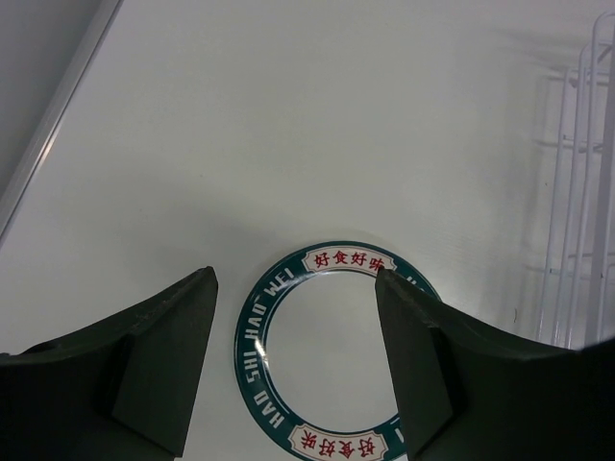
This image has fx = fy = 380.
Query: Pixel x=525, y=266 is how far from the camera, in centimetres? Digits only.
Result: 31.3
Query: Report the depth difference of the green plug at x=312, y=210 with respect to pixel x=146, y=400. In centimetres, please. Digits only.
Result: No green plug in this image.
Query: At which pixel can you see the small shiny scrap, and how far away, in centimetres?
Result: No small shiny scrap in view.
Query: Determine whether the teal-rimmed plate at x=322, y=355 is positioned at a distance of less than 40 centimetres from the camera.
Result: Yes.
